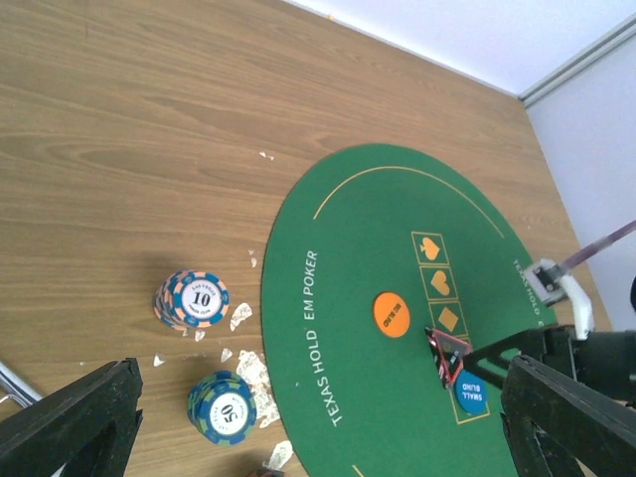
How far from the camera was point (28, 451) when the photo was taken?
0.061m

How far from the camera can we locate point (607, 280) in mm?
715

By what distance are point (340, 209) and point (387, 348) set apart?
15.9 centimetres

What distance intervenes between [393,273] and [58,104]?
1.184 ft

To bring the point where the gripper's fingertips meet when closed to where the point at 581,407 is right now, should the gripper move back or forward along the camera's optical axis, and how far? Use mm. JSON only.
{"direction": "back", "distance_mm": 29}

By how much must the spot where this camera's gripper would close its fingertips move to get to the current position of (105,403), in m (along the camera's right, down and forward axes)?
(-0.045, -0.001, -0.015)

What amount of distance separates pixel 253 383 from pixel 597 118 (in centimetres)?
82.8

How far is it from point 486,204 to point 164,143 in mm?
474

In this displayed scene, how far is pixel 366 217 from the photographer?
0.457 m

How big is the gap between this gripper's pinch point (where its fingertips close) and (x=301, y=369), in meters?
0.264

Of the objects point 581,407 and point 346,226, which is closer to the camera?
point 581,407

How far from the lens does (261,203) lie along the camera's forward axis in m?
0.392

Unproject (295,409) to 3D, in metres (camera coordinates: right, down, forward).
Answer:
(-0.018, 0.142, 0.331)

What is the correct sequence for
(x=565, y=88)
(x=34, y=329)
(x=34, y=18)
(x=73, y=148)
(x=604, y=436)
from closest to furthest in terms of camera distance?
(x=604, y=436) < (x=34, y=329) < (x=73, y=148) < (x=34, y=18) < (x=565, y=88)

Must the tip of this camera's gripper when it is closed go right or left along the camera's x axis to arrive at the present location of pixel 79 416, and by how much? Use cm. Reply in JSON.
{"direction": "left", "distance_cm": 4.5}

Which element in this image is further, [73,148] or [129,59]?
[129,59]

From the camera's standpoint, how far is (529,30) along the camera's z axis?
69.5cm

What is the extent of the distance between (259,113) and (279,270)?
0.601 ft

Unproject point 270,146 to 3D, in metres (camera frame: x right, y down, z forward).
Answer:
(-0.050, -0.105, 0.425)

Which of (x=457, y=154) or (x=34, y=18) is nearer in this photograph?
(x=34, y=18)

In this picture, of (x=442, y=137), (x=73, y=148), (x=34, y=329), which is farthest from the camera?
(x=442, y=137)

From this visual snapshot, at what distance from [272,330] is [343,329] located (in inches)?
2.98

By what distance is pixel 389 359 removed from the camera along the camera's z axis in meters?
0.400

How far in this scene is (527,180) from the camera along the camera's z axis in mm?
713

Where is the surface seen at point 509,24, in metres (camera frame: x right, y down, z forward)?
(0.337, -0.383, 0.675)

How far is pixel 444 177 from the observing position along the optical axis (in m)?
0.571

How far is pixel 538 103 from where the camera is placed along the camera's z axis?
862 millimetres
